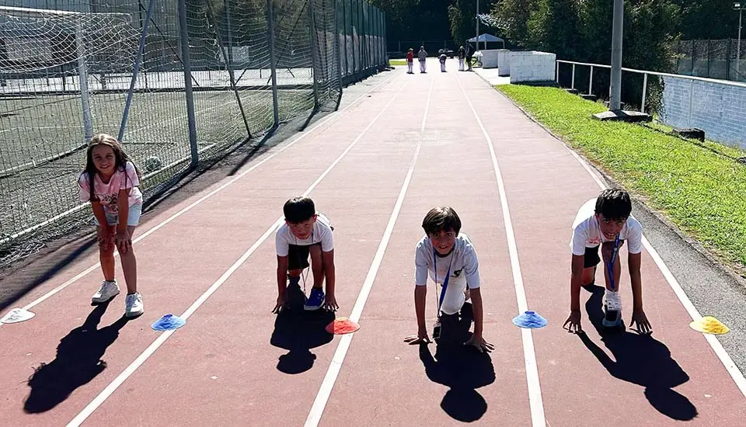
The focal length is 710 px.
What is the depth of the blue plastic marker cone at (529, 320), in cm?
539.8
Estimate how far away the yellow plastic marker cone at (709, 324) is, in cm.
519.5
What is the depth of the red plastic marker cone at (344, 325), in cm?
543.4
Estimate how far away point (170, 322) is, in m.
5.547
